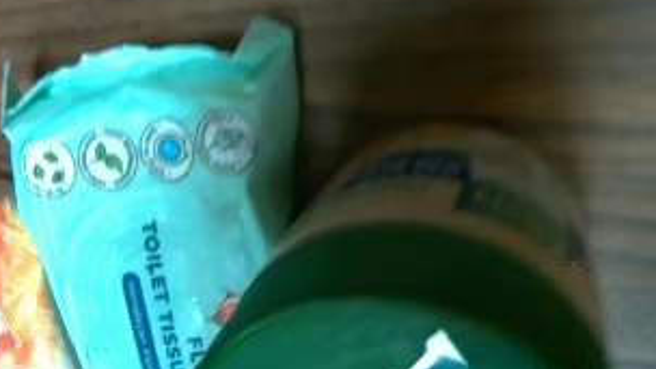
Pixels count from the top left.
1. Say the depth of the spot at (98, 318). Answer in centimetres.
17.1
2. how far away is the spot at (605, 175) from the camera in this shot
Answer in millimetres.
157
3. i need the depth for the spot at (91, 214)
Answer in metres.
0.166
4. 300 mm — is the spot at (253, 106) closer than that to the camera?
yes
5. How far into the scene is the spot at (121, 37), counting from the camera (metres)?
0.178
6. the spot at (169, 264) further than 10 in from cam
no
